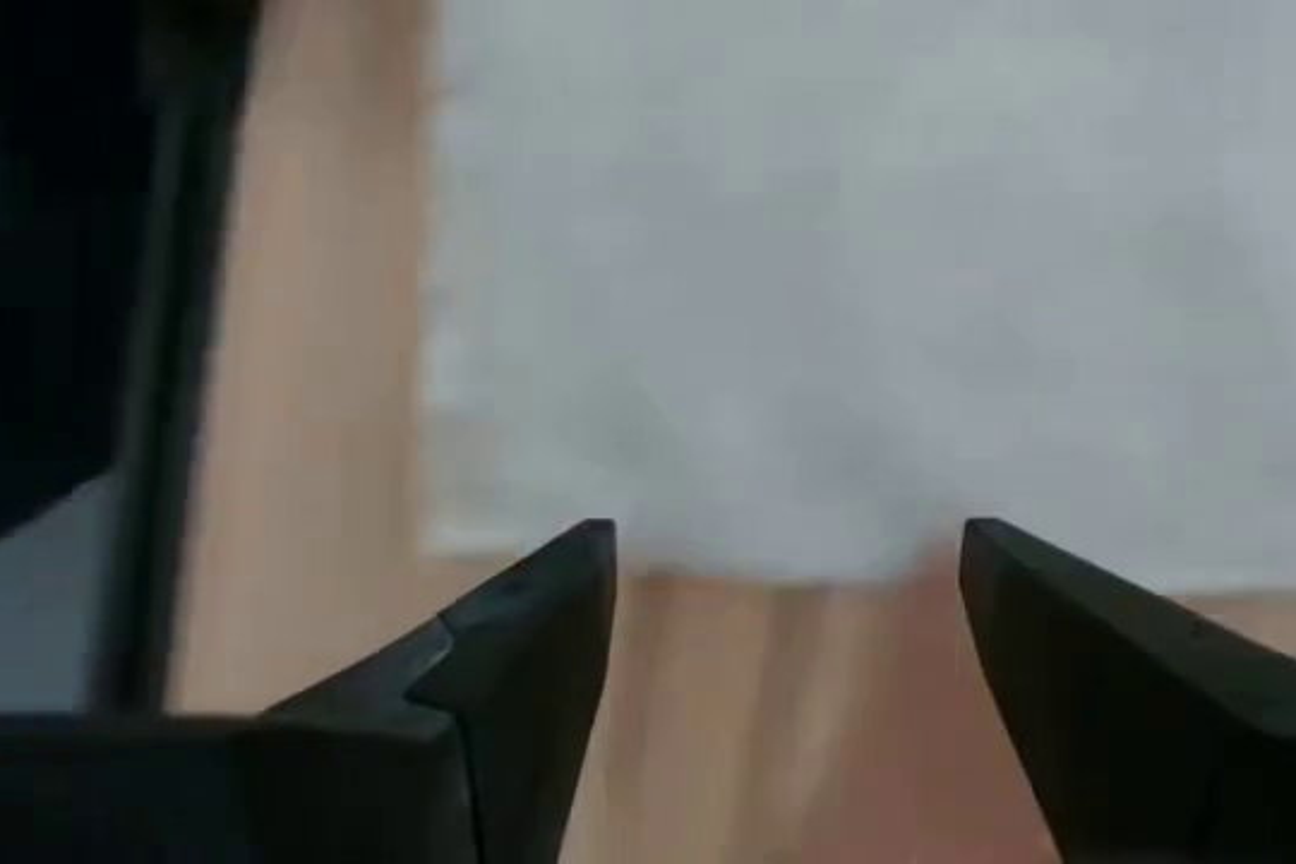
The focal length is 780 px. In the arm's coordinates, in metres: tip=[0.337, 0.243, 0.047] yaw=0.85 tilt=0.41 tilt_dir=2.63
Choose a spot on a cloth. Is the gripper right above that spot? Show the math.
Cloth: at (898, 267)
Spot straight below the gripper: (795, 535)
Gap right in the image ≈ 0.020 m
Gap up in the image ≈ 0.053 m
Image right, in the arm's axes = (cos(yaw), sin(yaw)) = (cos(0.85), sin(0.85)) = (0.660, 0.751)
Image up, in the arm's axes = (-sin(yaw), cos(yaw)) = (-0.751, 0.660)
Move = gap right × image right + gap up × image up = 0.020 × (0.660, 0.751) + 0.053 × (-0.751, 0.660) = (-0.027, 0.050) m
Goal = tip + move = (0.337, 0.243) + (-0.027, 0.050) = (0.310, 0.293) m
Length of the move = √((-0.027)² + 0.050²) = 0.057 m
Lined up (within 0.02 m)? 0.057 ≥ 0.02, so no
